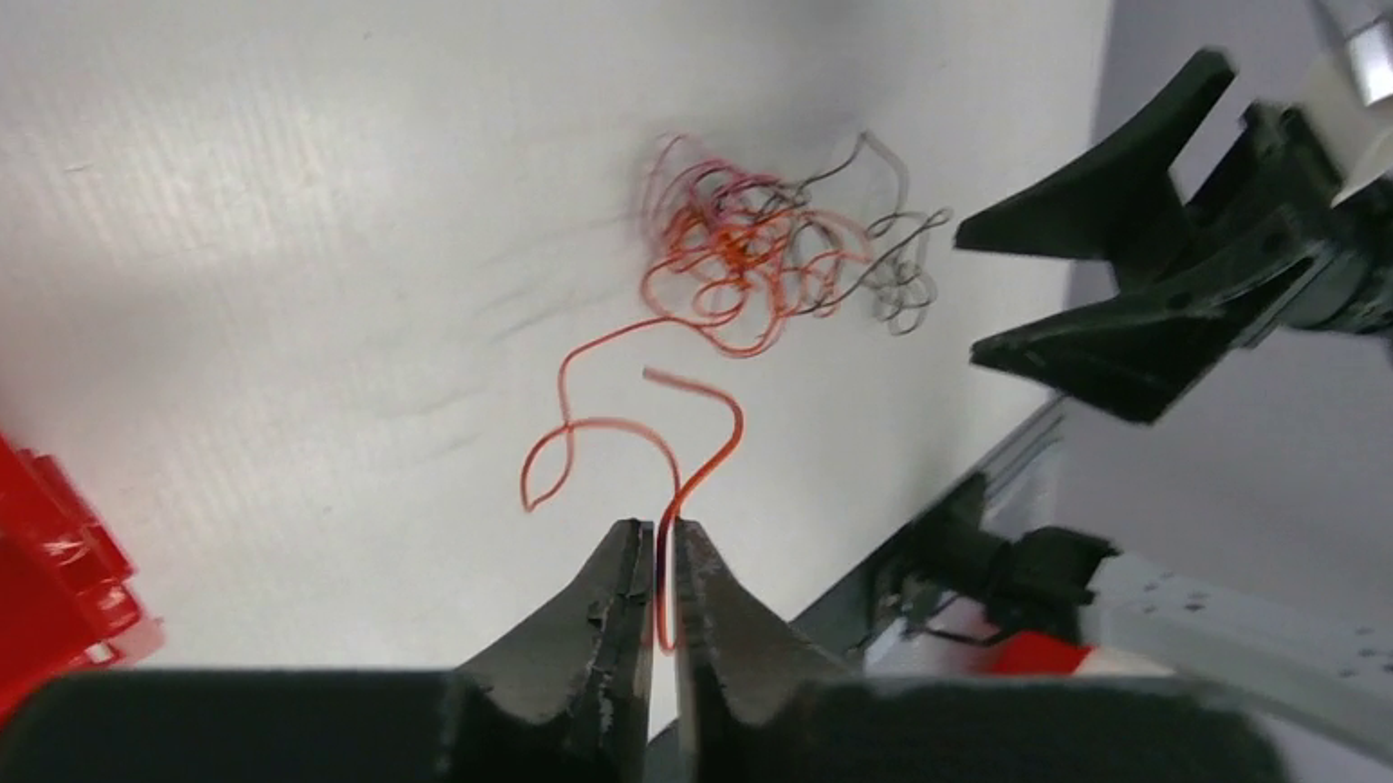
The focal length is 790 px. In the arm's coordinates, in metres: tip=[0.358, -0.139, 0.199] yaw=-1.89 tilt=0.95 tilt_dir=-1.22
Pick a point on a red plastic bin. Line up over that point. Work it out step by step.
Red plastic bin: pixel (20, 612)
Where the gripper would land: (287, 373)
Gap right in the image ≈ -0.085 m
Gap up in the image ≈ -0.046 m
Image right, in the arm's axes = (cos(yaw), sin(yaw)) = (cos(-1.89), sin(-1.89)) = (-0.314, -0.949)
Image up, in the arm's axes = (-sin(yaw), cos(yaw)) = (0.949, -0.314)
Move = gap right · image right + gap up · image up = -0.085 · (-0.314, -0.949) + (-0.046) · (0.949, -0.314) = (-0.017, 0.095) m
New position = tip + move = (0.358, -0.139) + (-0.017, 0.095) = (0.341, -0.044) m
Length of the move = √((-0.017)² + 0.095²) = 0.097 m
Lined up before moving (within 0.02 m)? 0.097 ≥ 0.02, so no
